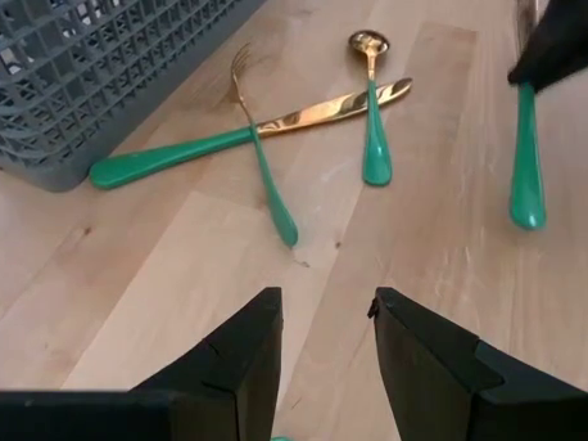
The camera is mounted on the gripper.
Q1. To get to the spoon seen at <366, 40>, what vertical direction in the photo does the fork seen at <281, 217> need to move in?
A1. up

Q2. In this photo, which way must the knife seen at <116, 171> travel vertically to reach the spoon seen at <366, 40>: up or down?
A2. up

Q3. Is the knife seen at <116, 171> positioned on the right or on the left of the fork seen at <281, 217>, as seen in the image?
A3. left

